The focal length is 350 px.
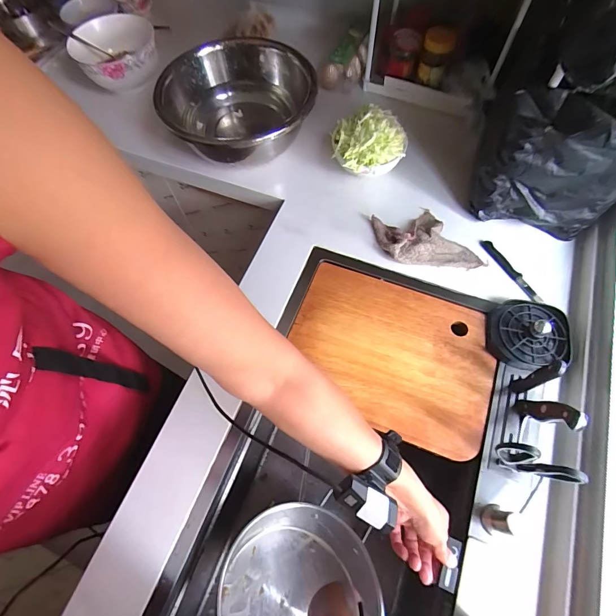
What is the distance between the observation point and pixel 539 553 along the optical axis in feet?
1.643

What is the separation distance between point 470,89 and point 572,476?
807 mm

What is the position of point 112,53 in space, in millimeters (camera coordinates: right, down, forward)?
(-474, -617, 851)

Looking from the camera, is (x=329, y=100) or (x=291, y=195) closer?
(x=291, y=195)

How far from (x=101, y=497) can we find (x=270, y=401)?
0.485 metres

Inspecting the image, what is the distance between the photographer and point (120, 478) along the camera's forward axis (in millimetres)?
637

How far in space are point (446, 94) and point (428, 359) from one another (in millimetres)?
628

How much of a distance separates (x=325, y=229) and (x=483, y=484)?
514 millimetres

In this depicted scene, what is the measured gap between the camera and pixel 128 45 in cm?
83.0

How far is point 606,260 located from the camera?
605 millimetres

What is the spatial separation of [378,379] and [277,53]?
2.392ft

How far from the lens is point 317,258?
0.691 m

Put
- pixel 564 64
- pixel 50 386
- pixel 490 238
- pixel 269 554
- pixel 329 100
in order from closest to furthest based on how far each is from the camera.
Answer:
pixel 50 386
pixel 564 64
pixel 269 554
pixel 490 238
pixel 329 100

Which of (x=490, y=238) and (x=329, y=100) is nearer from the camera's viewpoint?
(x=490, y=238)

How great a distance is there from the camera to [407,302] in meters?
0.651

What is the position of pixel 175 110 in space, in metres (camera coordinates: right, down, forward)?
(-0.266, -0.397, 0.705)

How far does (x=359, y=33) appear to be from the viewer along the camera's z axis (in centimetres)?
83.9

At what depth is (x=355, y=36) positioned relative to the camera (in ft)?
2.771

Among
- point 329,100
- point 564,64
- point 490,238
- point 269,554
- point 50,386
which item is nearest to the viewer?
point 50,386

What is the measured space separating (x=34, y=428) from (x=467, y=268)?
698 mm

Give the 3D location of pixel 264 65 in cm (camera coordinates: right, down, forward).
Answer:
(-9.4, -52.6, 76.2)

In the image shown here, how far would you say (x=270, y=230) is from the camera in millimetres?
721

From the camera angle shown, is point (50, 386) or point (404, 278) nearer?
point (50, 386)
